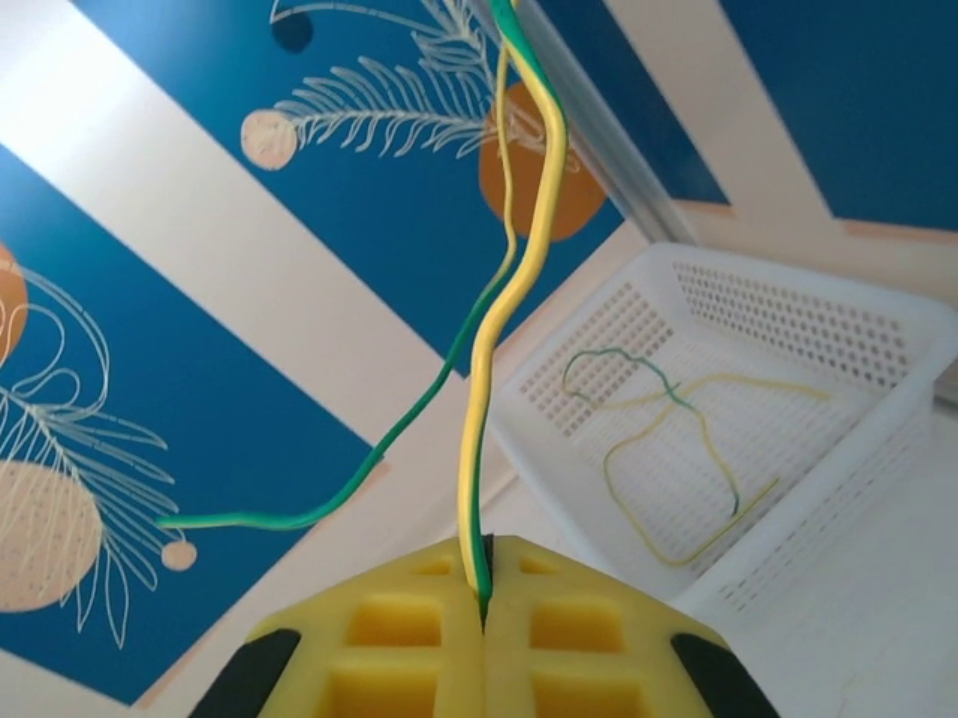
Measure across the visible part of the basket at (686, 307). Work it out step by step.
Actual size ≈ 26.0 cm
Edges: (577, 547), (857, 283)
Size in the image = √((857 − 577)² + (547 − 283)²) = 385 px
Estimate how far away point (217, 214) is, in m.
0.53
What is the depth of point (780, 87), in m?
0.36
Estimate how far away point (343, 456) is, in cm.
64.2
